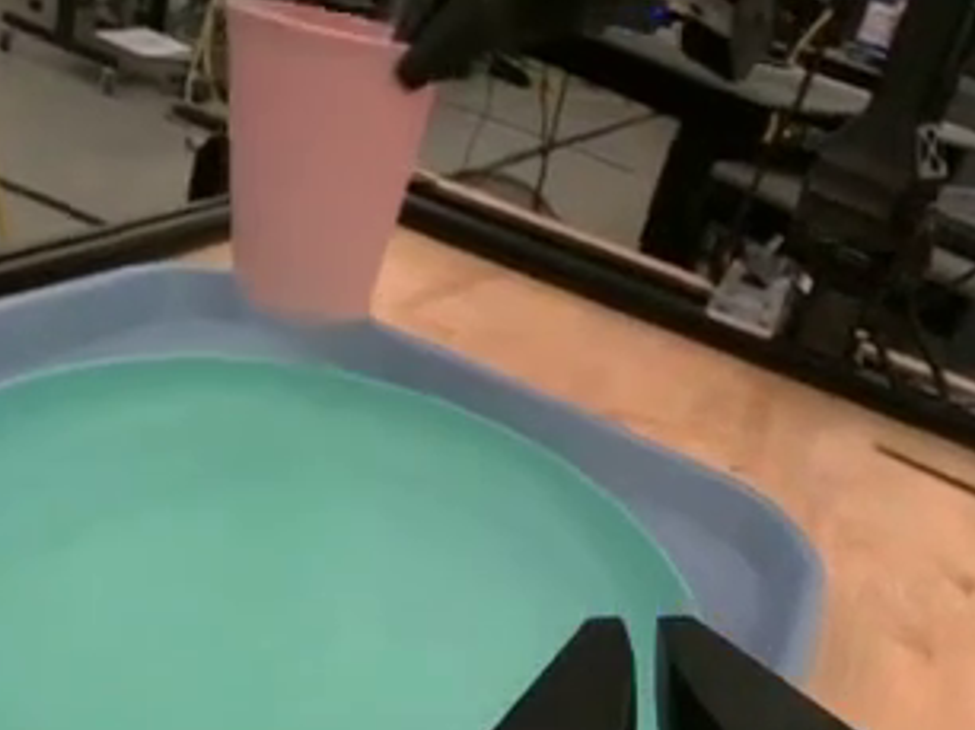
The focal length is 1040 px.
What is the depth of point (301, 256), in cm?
39.1
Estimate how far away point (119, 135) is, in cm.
355.1
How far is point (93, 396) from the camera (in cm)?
37.9
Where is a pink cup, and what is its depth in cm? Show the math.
Pixel: (326, 122)
Edges: (234, 159), (415, 154)
Span in pixels = sqrt((415 - 234)^2 + (159 - 154)^2) = 181 px
Actual span: about 6.7 cm
Depth = focal length * actual span / span in pixels = 1040 * 6.7 / 181 = 38.5 cm
